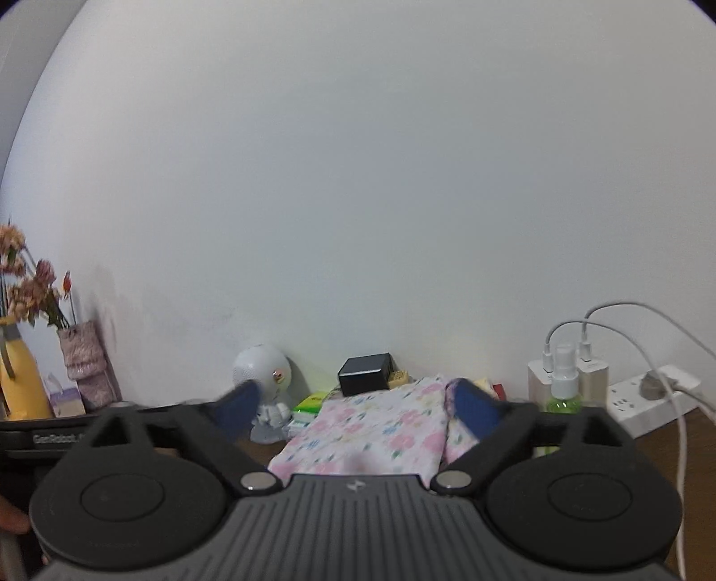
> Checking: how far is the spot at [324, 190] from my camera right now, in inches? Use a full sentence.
The spot at [324, 190] is at a depth of 15.4 in.
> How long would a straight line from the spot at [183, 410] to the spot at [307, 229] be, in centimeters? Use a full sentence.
Measured in 3D, the distance from the spot at [183, 410] to the spot at [307, 229] is 35.0 cm.
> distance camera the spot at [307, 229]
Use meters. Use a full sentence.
The spot at [307, 229] appears at a camera distance of 0.410 m.
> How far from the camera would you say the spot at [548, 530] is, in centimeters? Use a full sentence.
In camera coordinates, the spot at [548, 530] has a depth of 3.6 cm.
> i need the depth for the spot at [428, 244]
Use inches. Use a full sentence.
Along the camera's viewing axis, the spot at [428, 244] is 14.1 in out.
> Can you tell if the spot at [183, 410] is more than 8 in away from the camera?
Nope.
